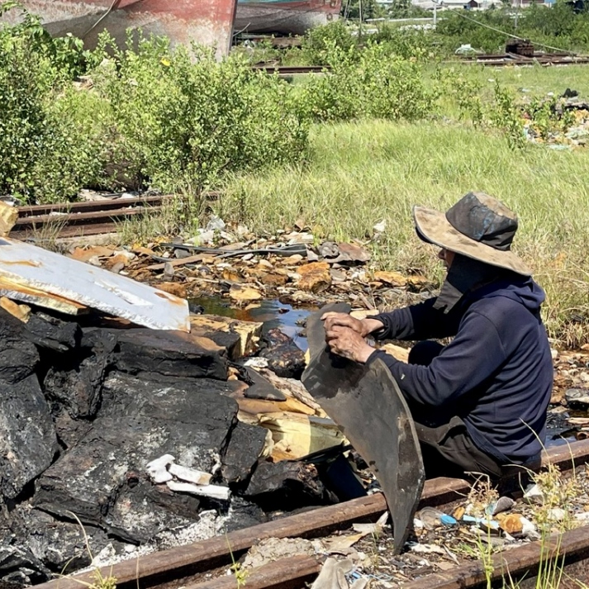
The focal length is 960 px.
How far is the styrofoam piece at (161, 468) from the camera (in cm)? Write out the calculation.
Opposite edges: (163, 455), (163, 483)
Physical size ~ 13.3 cm
Size in the image = 483 - 455 = 28 px
Depth = focal length * physical size / size in the image = 960 * 13.3 / 28 = 456.0 cm
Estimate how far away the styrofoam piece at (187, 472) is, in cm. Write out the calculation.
Opposite edges: (168, 469), (210, 481)
Physical size ~ 20.0 cm
Size in the image = sqrt((210 - 168)**2 + (481 - 469)**2) = 44 px
Depth = focal length * physical size / size in the image = 960 * 20.0 / 44 = 436.4 cm
